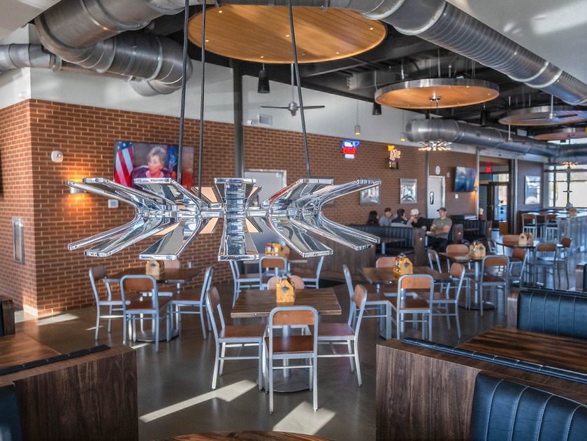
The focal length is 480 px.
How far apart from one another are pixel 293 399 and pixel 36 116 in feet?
16.2

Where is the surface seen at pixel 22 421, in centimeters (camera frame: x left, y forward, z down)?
(116, 213, 86)

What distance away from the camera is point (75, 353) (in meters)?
2.44

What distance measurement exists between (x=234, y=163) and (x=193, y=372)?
15.3ft

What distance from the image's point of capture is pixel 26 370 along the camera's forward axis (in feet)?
7.39

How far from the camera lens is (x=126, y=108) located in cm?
707

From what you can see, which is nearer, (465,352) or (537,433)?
(537,433)

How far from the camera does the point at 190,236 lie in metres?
1.21

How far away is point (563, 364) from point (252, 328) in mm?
2360

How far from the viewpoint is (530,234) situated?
8.05 meters

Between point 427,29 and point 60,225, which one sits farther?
point 60,225

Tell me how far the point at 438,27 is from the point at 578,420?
320 cm

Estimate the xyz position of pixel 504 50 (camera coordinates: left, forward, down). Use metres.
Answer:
(-2.07, 4.65, -1.66)

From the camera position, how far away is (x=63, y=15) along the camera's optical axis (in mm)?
4204

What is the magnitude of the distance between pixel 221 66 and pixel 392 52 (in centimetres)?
280

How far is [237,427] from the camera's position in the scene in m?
3.31

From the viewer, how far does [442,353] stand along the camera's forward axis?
2.43m

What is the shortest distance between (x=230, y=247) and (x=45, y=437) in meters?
1.69

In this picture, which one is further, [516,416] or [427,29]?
[427,29]

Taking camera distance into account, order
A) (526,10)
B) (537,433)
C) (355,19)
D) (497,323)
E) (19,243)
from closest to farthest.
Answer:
(537,433)
(526,10)
(355,19)
(497,323)
(19,243)

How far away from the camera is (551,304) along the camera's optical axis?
340 cm

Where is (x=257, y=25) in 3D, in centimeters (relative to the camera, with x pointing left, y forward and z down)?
(33, 451, -180)

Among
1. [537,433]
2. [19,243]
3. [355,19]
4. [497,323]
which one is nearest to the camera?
[537,433]
